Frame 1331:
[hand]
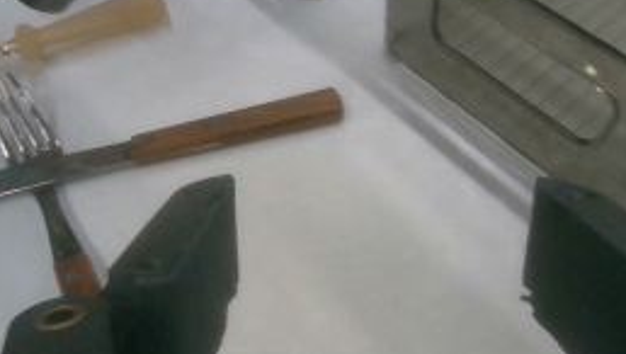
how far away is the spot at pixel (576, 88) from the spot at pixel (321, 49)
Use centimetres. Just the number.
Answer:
12.7
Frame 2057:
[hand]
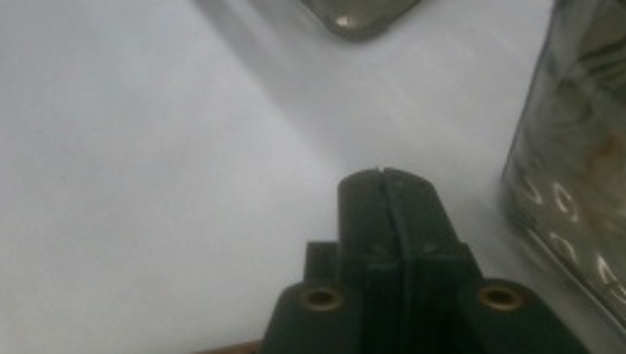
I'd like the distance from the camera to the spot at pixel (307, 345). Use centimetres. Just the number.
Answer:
6.1
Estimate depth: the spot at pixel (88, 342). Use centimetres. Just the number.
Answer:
12.8
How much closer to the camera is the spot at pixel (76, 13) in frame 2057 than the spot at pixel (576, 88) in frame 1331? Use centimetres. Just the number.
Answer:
7.5
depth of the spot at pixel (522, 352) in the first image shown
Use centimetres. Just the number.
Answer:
18.9
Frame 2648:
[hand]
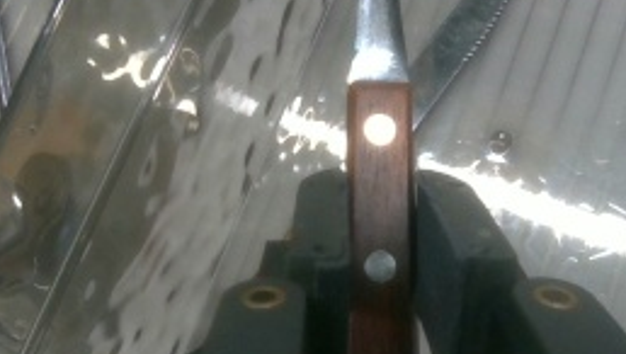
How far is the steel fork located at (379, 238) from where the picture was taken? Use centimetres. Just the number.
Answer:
8.5
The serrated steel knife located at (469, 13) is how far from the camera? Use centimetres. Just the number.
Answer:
18.6
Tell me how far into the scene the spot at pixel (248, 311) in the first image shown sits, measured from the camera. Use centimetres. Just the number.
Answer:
20.6
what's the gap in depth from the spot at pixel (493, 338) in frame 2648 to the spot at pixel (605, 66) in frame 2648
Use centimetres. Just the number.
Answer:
10.2
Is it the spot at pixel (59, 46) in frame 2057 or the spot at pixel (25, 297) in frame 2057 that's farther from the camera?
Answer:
spot at pixel (59, 46) in frame 2057
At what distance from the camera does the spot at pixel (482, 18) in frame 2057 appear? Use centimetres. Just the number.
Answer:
14.3
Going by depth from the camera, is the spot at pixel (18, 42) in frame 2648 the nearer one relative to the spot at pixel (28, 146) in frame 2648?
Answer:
no
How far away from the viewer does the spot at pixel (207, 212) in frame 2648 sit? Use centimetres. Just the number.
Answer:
16.8
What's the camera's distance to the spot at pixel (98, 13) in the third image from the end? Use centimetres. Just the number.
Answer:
28.3
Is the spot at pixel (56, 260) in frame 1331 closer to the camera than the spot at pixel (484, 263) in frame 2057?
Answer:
no
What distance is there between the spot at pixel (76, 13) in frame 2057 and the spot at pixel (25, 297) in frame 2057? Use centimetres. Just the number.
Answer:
9.1
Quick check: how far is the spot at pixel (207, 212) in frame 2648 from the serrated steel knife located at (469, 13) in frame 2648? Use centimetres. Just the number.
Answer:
11.5
